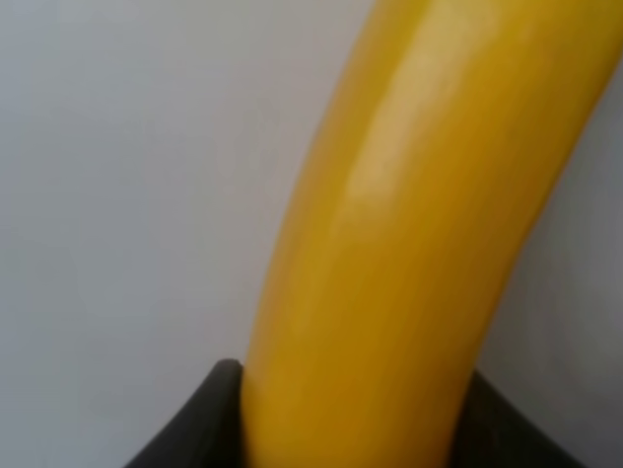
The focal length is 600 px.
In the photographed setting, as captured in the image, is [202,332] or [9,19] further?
[202,332]

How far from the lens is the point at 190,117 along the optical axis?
0.497 ft

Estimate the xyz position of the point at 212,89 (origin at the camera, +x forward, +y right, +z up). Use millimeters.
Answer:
(150, -25, 36)

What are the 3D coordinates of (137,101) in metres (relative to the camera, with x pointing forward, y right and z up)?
(0.150, -0.043, 0.033)

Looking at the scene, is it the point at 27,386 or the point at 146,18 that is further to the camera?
the point at 27,386

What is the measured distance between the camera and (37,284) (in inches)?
6.41

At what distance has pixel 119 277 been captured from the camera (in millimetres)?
164

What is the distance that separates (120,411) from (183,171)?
2.89 inches

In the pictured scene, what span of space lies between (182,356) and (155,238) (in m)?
0.036

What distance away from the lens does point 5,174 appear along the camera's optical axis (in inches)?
6.03

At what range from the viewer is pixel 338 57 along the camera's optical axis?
149 mm

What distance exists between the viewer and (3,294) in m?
0.163

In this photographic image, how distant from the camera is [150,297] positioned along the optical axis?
16.6 centimetres

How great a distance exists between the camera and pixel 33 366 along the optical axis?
6.68 inches

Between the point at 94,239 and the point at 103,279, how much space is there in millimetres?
12

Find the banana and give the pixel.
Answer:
(421, 243)

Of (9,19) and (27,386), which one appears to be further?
(27,386)
